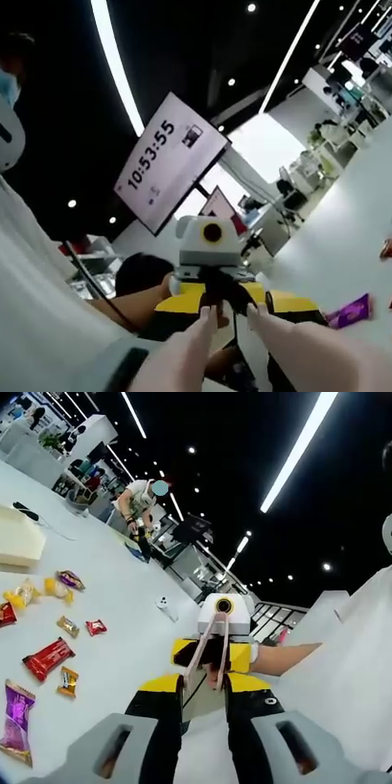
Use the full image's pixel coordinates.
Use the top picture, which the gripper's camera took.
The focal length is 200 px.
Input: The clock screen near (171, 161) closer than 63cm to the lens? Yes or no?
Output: No
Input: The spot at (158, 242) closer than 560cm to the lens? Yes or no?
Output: Yes
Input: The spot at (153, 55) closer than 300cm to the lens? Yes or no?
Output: Yes
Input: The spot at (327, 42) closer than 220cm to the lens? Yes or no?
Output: No
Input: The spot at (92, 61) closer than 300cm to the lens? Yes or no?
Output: Yes
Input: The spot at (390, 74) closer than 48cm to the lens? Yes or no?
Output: No
